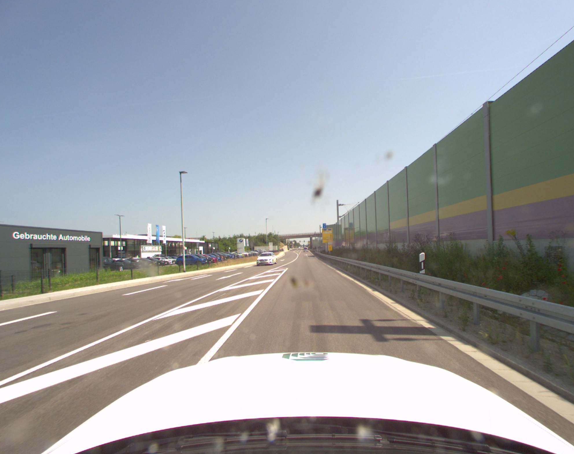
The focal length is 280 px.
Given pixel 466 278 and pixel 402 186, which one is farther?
pixel 402 186

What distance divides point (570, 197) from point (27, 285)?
87.6ft

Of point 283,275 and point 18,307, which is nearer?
point 18,307

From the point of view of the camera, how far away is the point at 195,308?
758 centimetres

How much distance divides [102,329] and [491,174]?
39.0 feet

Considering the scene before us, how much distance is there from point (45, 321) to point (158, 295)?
146 inches

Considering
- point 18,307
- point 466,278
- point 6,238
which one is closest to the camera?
point 466,278

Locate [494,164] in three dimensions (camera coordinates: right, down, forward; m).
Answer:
(6.89, -2.03, 9.07)

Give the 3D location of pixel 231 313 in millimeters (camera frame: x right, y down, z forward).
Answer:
(-1276, 2018, 6544)

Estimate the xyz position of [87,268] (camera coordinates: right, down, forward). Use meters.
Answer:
(-17.30, 3.64, 25.10)

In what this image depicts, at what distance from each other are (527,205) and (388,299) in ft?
15.4

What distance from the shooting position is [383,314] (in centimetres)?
603

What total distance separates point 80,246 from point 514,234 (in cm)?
2935

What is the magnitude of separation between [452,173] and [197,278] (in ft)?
50.1

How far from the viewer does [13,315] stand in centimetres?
842

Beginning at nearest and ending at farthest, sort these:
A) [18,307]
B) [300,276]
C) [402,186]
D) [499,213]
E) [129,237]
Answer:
[499,213], [18,307], [300,276], [402,186], [129,237]

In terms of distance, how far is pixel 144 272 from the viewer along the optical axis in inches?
1321

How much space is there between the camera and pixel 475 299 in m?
4.81

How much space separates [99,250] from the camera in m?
26.8

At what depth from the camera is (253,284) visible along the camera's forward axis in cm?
1249

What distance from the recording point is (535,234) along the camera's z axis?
738 cm

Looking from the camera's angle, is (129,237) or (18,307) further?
(129,237)

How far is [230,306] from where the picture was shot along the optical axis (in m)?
7.44
